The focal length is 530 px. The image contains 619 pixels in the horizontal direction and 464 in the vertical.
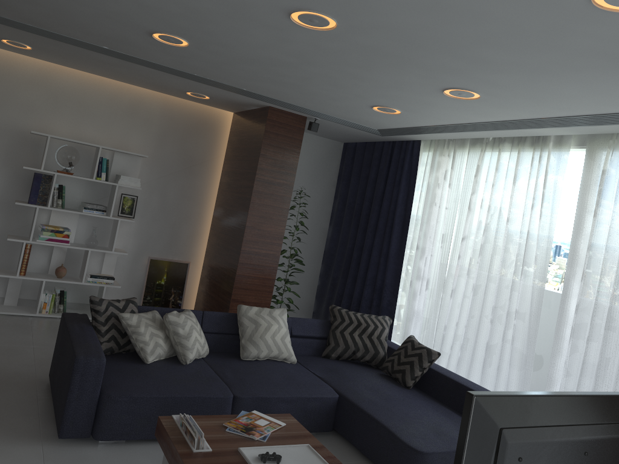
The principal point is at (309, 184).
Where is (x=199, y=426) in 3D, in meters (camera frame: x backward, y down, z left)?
(-2.65, 1.20, 0.55)

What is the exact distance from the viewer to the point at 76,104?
571 centimetres

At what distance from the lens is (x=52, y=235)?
542 cm

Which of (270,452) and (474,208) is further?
(474,208)

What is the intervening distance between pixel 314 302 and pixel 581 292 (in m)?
3.81

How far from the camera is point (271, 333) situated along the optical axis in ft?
14.1

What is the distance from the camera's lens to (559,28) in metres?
2.33

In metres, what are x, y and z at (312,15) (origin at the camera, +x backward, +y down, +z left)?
(-2.73, -0.86, -0.01)

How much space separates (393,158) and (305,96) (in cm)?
183

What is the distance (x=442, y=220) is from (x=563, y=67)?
2838 mm

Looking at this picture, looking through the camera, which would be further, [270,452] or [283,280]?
[283,280]

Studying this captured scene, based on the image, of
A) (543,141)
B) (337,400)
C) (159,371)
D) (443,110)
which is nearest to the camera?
(159,371)

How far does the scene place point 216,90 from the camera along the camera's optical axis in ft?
17.3

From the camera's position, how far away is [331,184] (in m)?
7.15

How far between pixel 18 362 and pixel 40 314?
1360mm

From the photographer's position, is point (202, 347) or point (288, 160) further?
point (288, 160)

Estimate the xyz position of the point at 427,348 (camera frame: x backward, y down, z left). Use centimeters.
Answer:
(-438, 135, -96)

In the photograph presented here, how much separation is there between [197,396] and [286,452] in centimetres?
87

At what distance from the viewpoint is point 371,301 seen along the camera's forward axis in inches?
241

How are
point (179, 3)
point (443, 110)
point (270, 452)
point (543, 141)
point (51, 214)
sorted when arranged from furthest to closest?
point (51, 214) → point (543, 141) → point (443, 110) → point (179, 3) → point (270, 452)

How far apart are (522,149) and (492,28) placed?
2515 millimetres

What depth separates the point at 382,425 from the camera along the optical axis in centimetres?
345

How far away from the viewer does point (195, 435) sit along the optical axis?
2.62 m
